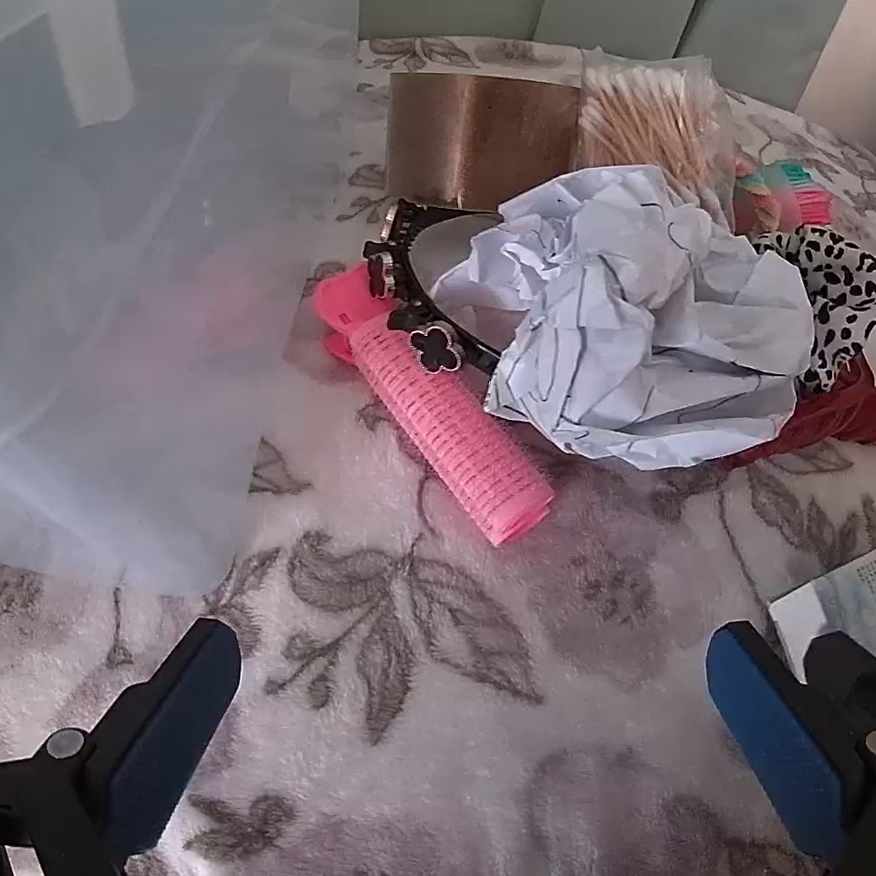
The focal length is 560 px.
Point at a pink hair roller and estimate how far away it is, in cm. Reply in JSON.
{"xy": [495, 482], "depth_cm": 14.2}
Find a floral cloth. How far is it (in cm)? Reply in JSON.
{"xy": [474, 790], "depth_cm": 12.0}
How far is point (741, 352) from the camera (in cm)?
10.6
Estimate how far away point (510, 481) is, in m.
0.14
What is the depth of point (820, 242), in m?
0.13
